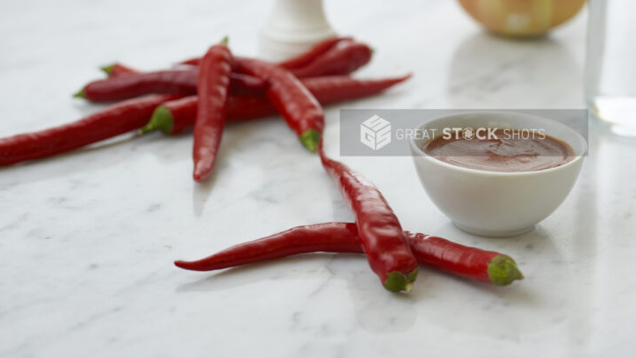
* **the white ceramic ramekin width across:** 7 centimetres
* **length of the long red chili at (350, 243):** 15 centimetres
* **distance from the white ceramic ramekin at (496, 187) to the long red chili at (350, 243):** 7 centimetres
